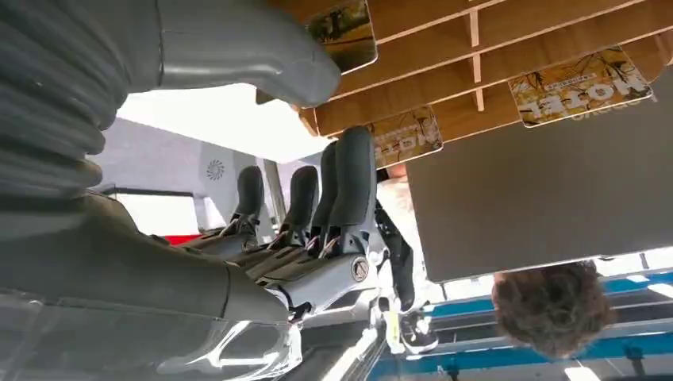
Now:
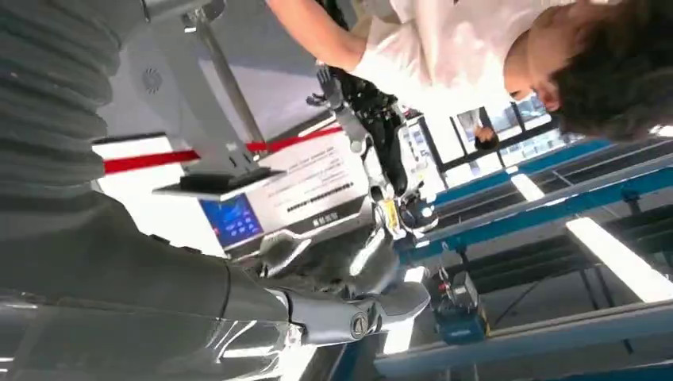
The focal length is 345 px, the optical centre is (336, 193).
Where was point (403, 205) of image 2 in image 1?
[406, 320]
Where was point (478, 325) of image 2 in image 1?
out of view
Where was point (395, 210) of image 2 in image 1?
[398, 323]
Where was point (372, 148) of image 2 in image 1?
[388, 261]
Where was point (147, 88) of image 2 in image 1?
[209, 175]
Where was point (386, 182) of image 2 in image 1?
[395, 296]
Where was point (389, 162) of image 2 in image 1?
[400, 276]
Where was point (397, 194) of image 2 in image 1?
[402, 309]
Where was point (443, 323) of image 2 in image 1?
out of view
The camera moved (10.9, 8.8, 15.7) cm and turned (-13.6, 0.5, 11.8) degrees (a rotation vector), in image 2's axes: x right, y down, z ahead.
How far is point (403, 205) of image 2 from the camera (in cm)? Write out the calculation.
Match in image 1: (406, 320)
Lens distortion: small
Without the rotation = (406, 320) rotated by (13.6, -0.5, -11.8) degrees = (414, 218)
Disparity in y = 218 - 205 = 13 px
Pixels from centre = 218 - 193 = 25 px
Depth = (focal length * move down - pixels from centre * move ahead) / disparity = (345 * 8.8 - 25 * 15.7) / 13 = (3036 - 392.5) / 13 = 2643.5 / 13 = 203.3 cm
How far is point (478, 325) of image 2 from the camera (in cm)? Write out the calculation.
Match in image 1: out of view, so can't triangulate
Depth ≈ 201.1 cm
